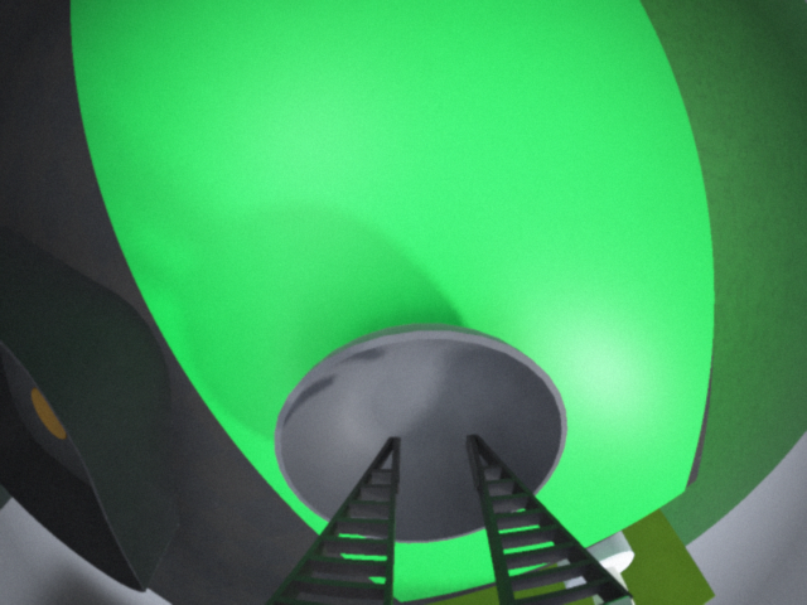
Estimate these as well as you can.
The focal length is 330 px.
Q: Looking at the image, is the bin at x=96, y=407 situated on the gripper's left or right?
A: To grasp the bin at x=96, y=407, the jaws have to slide left.
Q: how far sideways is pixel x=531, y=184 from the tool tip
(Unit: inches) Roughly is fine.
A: Measured left/right from the fingertips, pixel x=531, y=184 sits 2 in right.
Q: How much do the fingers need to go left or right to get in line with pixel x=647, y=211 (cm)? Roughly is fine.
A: The sideways correction needed to align the end effector with pixel x=647, y=211 is 12 cm right.
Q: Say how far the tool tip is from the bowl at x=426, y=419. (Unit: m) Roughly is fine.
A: The straight-line distance between the gripper tips and the bowl at x=426, y=419 is 0.04 m.
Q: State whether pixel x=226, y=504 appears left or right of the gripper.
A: For alignment with pixel x=226, y=504, the direction of travel is left.
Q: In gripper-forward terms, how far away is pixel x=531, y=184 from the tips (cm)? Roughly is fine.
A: For the fingertips to be even with pixel x=531, y=184, the arm must advance 4 cm.
